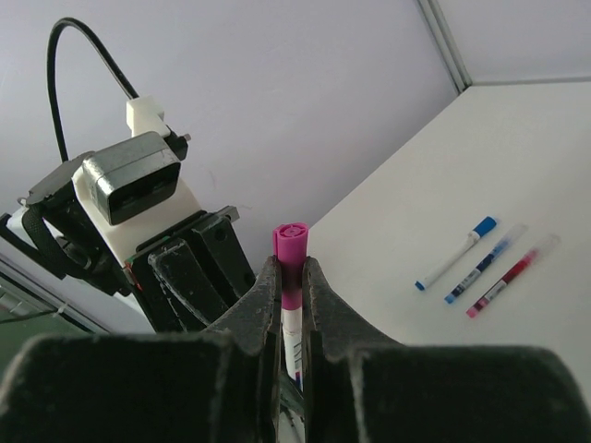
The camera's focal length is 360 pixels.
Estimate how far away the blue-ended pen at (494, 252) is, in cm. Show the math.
Real size ≈ 14.9 cm
Endpoints: (446, 301), (523, 224)
Size in the image = √((523 − 446)² + (301 − 224)²) = 109 px
Distance = focal length × real size / size in the image = 360 × 14.9 / 109 = 49.2 cm
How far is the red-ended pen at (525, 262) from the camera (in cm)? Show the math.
Real size ≈ 14.8 cm
Endpoints: (467, 313), (557, 235)
Size in the image = √((557 − 467)² + (313 − 235)²) = 119 px
Distance = focal length × real size / size in the image = 360 × 14.8 / 119 = 44.8 cm
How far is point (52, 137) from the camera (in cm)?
66.3
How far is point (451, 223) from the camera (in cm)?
56.1
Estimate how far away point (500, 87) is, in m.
0.766
